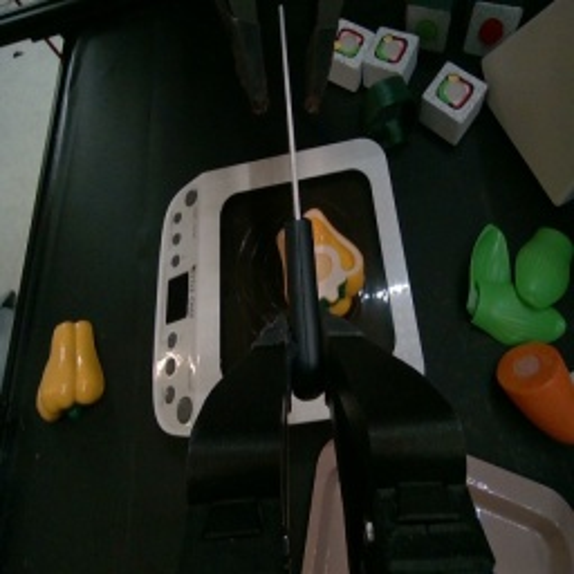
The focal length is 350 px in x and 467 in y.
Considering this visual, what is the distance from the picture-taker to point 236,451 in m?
0.071

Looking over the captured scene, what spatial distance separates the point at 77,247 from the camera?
1.041ft

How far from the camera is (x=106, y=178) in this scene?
0.339 metres

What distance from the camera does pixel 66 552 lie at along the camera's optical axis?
237 millimetres

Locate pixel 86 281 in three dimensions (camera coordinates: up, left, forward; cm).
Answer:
(0.3, 17.6, 30.4)

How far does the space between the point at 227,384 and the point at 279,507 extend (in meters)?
0.028

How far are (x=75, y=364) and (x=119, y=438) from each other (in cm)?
5.4

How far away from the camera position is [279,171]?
0.877ft

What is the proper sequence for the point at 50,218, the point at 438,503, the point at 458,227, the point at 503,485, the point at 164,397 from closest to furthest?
the point at 438,503
the point at 503,485
the point at 164,397
the point at 458,227
the point at 50,218

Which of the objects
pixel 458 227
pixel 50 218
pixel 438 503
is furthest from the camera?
pixel 50 218

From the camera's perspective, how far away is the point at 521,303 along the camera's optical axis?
0.769ft

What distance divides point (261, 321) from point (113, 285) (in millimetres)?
147

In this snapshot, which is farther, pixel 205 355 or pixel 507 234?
pixel 507 234

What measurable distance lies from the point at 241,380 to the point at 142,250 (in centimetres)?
24.7

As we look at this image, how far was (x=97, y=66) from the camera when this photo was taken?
39.6 centimetres

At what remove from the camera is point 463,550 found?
0.208 feet

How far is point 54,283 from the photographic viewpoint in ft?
1.014

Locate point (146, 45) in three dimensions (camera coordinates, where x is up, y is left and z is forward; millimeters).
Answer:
(203, 161, 394)

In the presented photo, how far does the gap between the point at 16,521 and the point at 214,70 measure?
0.336 metres

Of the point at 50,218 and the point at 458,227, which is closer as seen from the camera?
the point at 458,227

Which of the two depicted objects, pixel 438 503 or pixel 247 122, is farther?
pixel 247 122

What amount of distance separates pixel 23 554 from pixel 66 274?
16.2 centimetres

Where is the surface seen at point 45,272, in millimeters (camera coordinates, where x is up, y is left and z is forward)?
(9, 219, 314)
